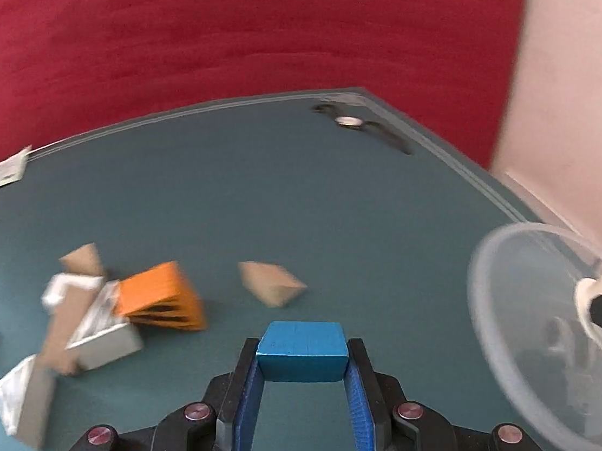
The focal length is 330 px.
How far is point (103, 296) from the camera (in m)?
0.179
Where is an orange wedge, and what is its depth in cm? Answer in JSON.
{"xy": [162, 295], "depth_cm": 17.1}
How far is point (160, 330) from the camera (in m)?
0.198
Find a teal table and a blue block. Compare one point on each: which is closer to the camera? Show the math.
Teal table: at (252, 206), depth ≈ 29.6 cm
Blue block: at (303, 350), depth ≈ 10.4 cm
Comparison: 10.4 < 29.6
Answer: blue block
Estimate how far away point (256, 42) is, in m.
0.473
